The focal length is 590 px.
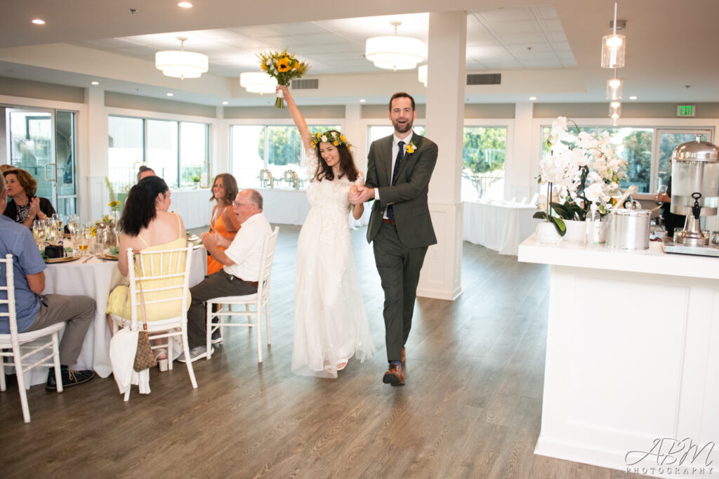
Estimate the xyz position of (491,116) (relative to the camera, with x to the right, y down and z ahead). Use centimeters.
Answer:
(298, -279, 1334)

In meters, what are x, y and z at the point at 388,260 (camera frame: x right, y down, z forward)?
(0.20, 0.15, 4.05)

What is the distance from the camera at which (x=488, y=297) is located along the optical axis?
6789mm

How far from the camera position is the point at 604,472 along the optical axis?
295 centimetres

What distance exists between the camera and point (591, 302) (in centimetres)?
297

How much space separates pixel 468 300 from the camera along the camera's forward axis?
6.62 m

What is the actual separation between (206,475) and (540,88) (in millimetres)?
10146

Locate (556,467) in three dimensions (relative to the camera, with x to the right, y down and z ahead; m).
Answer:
(0.99, 1.15, 2.97)

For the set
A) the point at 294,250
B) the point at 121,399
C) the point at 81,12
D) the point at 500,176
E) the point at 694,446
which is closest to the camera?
the point at 694,446

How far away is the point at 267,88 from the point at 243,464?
8.14 m

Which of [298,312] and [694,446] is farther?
[298,312]

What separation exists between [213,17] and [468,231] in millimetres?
7362

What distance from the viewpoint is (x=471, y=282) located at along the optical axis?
764cm

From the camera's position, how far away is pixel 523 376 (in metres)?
4.21

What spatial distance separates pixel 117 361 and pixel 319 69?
9.21m

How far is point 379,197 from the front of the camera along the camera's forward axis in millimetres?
3904

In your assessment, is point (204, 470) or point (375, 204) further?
point (375, 204)

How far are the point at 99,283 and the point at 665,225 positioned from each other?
6540 millimetres

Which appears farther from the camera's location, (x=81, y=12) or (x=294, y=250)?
(x=294, y=250)

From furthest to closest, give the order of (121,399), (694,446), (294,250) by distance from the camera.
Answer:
1. (294,250)
2. (121,399)
3. (694,446)

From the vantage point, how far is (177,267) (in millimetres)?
3848

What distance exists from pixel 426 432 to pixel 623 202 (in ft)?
5.47

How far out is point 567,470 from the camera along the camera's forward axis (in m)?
2.95
